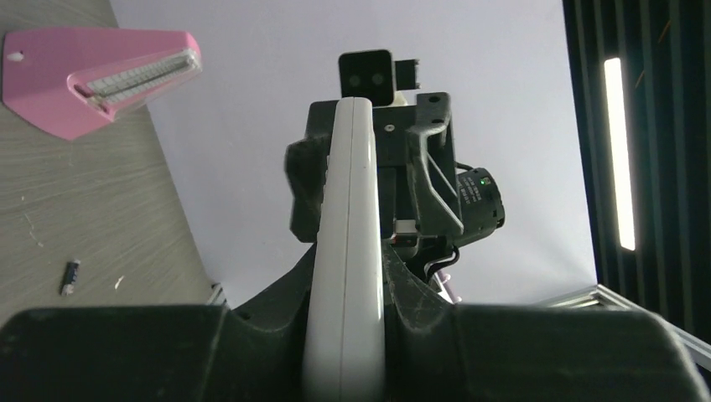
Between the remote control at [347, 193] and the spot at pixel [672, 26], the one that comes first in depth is the remote control at [347, 193].
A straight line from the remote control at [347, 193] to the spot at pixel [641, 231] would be 2.67m long.
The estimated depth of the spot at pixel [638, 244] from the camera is 2.18m.
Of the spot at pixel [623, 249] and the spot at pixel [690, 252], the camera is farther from the spot at pixel [623, 249].
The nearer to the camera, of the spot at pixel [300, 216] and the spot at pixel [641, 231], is the spot at pixel [300, 216].
